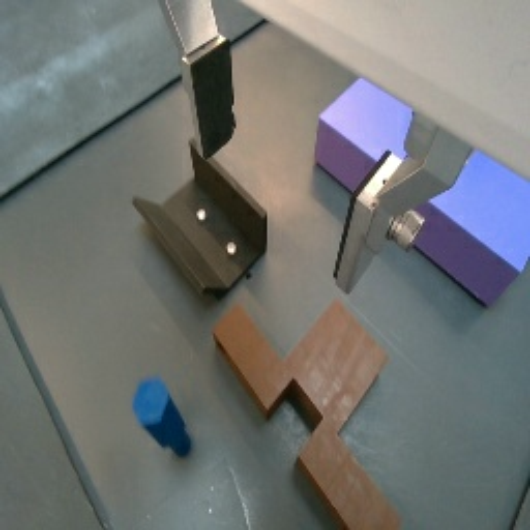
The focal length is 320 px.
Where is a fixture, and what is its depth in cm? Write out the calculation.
Location: (210, 234)
Edges: (177, 192), (249, 270)
Size in pixels = √((249 - 177)² + (270 - 192)²) = 106 px
True size ≈ 11.9 cm
Depth = focal length × true size / size in pixels = 320 × 11.9 / 106 = 35.9 cm
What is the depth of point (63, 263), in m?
0.35
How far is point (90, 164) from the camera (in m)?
0.42
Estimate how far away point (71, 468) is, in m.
0.26
